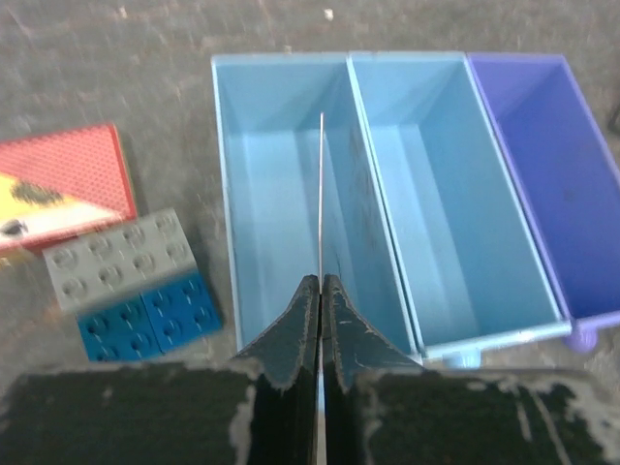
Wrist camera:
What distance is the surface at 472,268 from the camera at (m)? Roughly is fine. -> About 0.26 m
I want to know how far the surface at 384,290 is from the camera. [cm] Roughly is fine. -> About 20 cm
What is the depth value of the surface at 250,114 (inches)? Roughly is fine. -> About 10 in
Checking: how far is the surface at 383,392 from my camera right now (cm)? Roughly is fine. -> About 3 cm
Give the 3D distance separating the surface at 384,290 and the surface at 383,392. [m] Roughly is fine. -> About 0.17 m
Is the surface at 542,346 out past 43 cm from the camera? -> No
